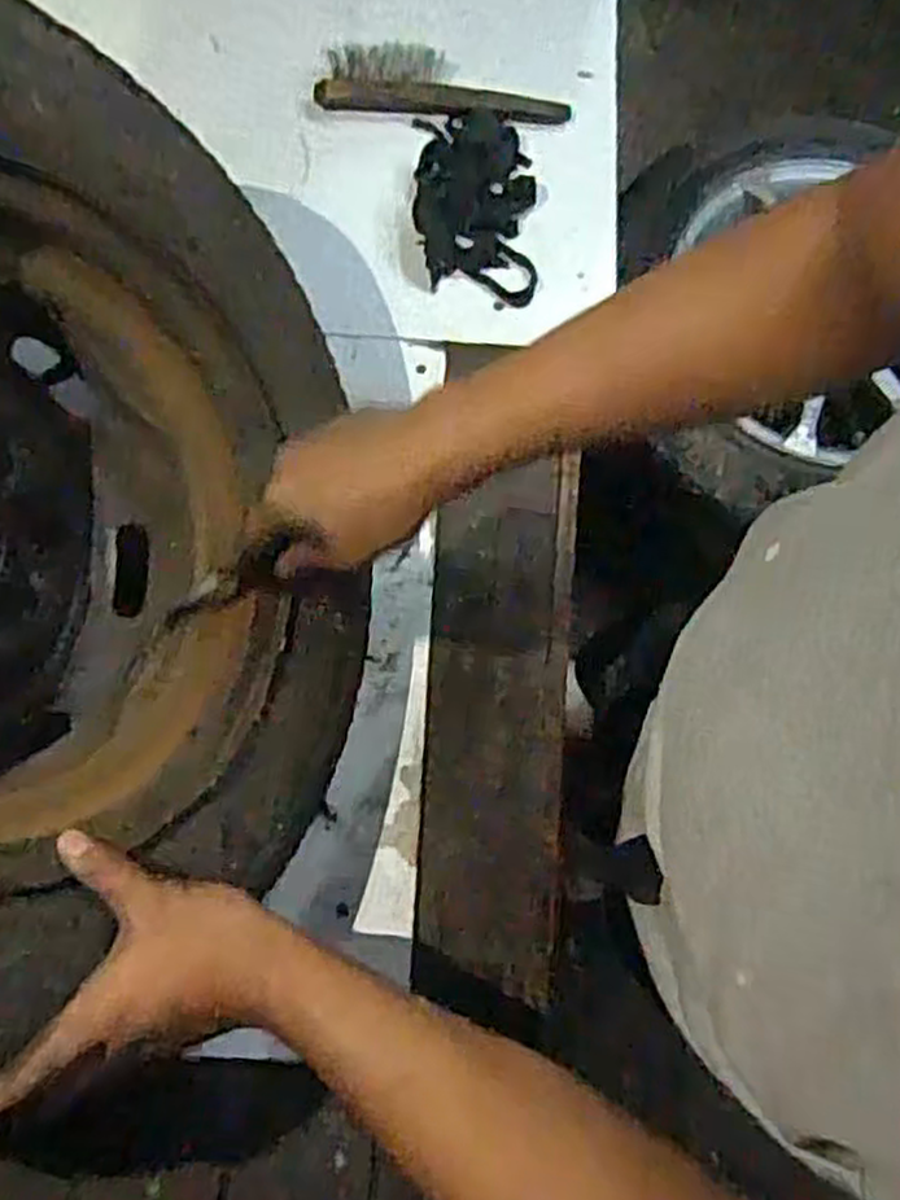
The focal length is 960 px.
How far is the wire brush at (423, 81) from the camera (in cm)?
79.7
